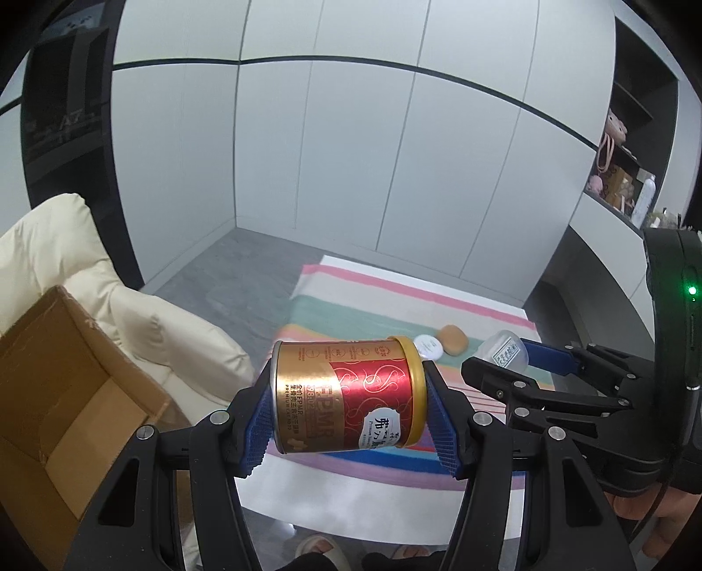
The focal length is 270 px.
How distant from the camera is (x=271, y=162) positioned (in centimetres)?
126.3

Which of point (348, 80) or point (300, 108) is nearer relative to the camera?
point (348, 80)

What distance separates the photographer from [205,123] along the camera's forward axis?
3.159 ft

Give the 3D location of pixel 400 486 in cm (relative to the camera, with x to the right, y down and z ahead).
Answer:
(6.7, 24.6, 28.2)

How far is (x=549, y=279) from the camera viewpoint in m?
1.69

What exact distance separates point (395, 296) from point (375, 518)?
0.43 meters

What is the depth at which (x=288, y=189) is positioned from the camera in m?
1.34

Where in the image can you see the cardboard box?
(66,395)

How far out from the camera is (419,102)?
898 mm

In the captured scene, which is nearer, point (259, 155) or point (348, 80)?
point (348, 80)

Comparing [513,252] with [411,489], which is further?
[513,252]

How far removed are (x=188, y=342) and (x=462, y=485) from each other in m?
0.44

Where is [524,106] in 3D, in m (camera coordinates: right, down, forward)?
(0.745, -0.810, 0.747)

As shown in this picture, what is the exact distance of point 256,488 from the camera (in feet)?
0.84

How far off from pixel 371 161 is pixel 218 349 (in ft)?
3.60

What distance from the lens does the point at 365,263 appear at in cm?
148.9

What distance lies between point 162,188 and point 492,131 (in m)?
1.45

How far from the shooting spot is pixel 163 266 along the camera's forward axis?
107.6 centimetres
